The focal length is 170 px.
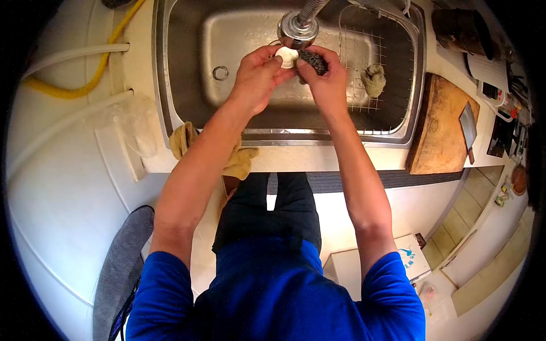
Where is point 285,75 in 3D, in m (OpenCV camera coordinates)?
(0.022, -0.173, 0.296)

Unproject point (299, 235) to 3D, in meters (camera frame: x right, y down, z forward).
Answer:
(0.075, 0.198, 0.474)

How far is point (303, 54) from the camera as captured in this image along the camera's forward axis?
263 millimetres

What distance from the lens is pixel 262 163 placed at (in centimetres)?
41.8

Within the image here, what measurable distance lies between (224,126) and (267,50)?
0.159m

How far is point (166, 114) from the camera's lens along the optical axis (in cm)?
34.1

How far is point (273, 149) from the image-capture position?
401 millimetres

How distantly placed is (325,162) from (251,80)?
0.274m

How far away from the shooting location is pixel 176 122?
0.361 m

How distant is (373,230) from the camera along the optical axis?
0.281m

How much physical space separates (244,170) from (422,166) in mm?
537

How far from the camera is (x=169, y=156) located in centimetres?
40.4

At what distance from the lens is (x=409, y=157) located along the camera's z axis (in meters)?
0.402

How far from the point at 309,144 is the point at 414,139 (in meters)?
0.325

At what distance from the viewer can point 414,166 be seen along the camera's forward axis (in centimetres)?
39.8

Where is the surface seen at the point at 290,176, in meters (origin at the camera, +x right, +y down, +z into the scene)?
(0.062, 0.035, 0.654)
